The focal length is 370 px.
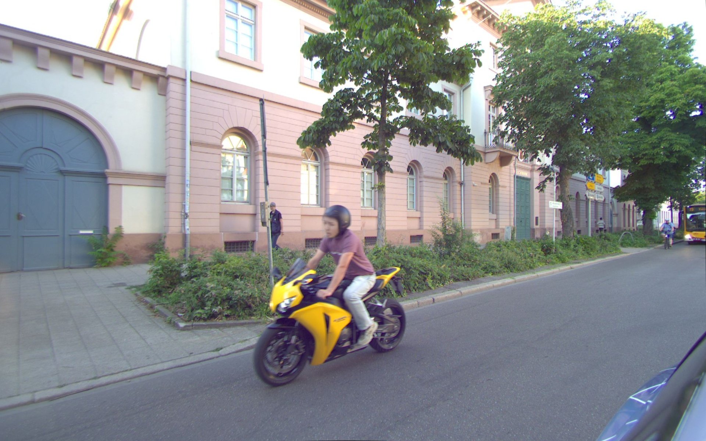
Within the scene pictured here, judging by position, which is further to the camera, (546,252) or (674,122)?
(674,122)

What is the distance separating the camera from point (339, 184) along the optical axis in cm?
1471

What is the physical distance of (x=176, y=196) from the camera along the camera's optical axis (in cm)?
1060

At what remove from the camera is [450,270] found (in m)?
9.80

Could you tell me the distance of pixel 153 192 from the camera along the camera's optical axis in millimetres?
10558

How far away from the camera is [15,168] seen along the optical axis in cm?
872

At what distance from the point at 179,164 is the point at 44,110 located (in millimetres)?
3268

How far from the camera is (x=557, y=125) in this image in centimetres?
1481

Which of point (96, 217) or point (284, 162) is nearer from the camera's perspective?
point (96, 217)

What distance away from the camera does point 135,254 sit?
33.5 ft

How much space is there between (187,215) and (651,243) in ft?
93.0

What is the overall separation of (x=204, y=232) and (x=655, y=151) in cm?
2895

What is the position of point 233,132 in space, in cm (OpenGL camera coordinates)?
(-384, 272, -1224)

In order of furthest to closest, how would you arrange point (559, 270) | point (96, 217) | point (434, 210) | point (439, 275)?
point (434, 210) → point (559, 270) → point (96, 217) → point (439, 275)

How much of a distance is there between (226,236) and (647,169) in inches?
1241

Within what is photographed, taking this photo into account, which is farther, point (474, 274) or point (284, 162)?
point (284, 162)

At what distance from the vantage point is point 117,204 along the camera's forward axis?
32.7 ft

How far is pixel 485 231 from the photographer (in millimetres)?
21151

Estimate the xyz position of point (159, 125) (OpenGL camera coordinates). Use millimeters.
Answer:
(-5518, 2552, -10674)

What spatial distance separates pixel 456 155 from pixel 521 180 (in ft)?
66.0

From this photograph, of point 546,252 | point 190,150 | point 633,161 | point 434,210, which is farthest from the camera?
point 633,161

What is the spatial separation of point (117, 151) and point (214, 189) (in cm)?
271

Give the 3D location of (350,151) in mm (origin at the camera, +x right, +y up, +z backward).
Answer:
(96, 2560, -15114)
